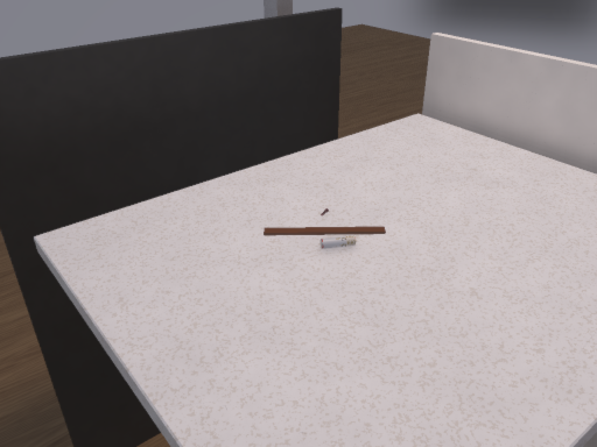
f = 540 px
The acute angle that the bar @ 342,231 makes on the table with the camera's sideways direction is 1°.
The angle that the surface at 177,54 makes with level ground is 90°.
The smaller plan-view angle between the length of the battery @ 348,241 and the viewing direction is 80°.
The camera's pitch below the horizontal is 31°.
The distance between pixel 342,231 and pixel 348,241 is 0.04 metres.
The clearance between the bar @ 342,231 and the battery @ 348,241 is 0.02 metres.
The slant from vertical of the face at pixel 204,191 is 90°.
